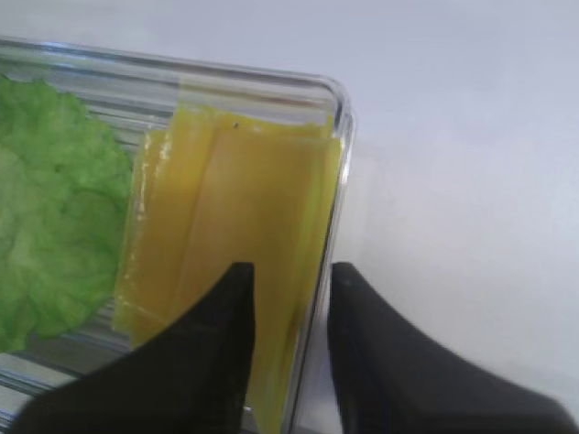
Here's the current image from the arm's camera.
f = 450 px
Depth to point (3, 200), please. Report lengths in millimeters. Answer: 202 mm
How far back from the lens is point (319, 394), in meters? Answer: 0.201 m
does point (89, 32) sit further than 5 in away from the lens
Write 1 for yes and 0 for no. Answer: 1
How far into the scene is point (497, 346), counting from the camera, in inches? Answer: 7.3 in
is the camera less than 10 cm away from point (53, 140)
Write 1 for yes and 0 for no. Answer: 0
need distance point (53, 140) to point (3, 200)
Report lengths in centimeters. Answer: 3.6 cm
